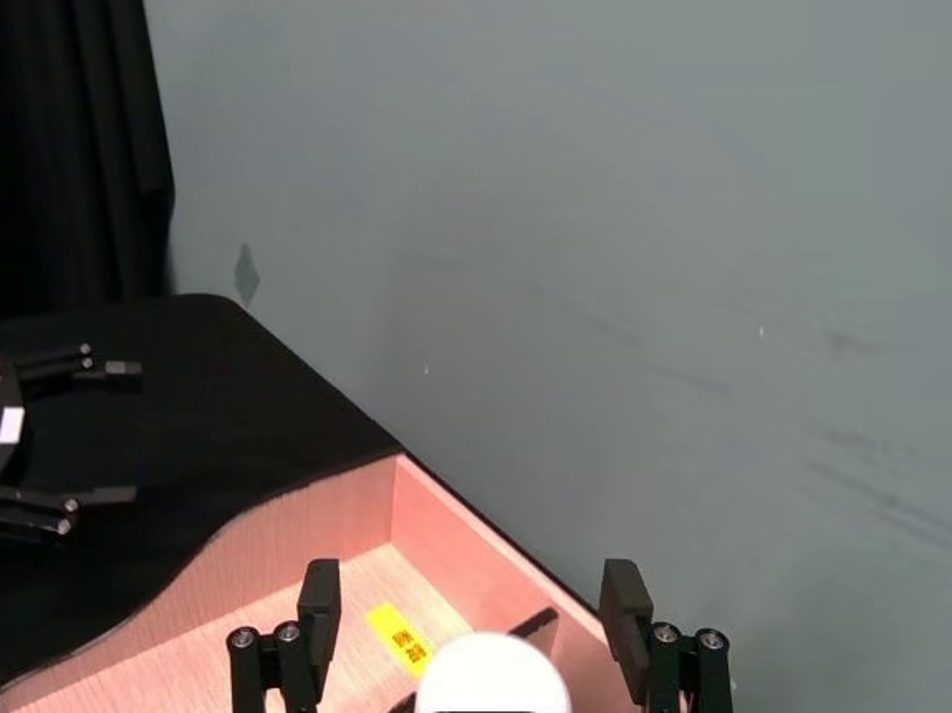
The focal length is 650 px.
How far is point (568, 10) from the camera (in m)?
0.34
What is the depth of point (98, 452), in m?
0.51
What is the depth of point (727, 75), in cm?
28.6
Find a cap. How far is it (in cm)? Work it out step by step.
Location: (490, 680)
Opposite edges: (424, 673), (561, 677)
Size in the image = √((561 - 424)² + (677 - 673)²) = 137 px
Actual size ≈ 3.2 cm
Distance from the camera = focal length × actual size / size in the image = 650 × 3.2 / 137 = 15.2 cm
